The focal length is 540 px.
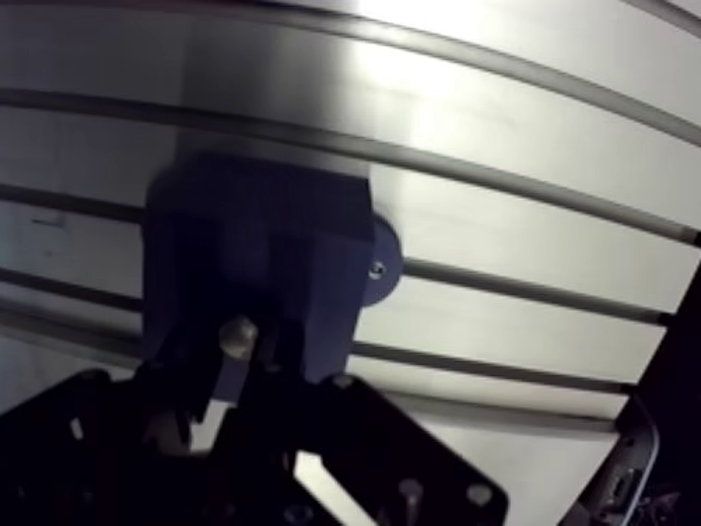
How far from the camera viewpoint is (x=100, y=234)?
240 millimetres

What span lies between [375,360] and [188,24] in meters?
0.18

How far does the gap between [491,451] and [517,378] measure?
0.05 metres

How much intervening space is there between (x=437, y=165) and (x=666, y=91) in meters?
0.12

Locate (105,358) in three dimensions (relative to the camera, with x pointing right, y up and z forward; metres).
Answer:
(-0.131, -0.051, 0.263)

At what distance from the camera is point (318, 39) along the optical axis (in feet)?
0.66

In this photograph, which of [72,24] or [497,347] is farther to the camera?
[497,347]

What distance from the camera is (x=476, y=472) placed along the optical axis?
0.321 ft

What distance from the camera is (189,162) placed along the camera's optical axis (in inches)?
8.15

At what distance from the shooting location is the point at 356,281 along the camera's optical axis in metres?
0.17

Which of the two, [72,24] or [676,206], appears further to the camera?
[676,206]

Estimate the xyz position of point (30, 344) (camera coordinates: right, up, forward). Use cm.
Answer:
(-17.8, -4.5, 25.7)

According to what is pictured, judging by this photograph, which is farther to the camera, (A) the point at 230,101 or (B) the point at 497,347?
(B) the point at 497,347

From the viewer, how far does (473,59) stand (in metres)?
0.21

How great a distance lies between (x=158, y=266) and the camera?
0.17m

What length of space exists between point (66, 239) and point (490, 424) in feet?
0.80

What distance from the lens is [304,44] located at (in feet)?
0.66

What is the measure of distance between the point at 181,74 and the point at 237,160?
4.4cm

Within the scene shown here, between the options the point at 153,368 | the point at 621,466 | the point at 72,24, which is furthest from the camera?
the point at 621,466

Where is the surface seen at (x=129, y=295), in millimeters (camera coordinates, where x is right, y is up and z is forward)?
(-114, -17, 261)

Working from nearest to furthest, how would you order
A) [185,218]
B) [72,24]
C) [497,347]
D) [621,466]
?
[185,218] < [72,24] < [497,347] < [621,466]

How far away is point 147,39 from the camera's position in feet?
0.65
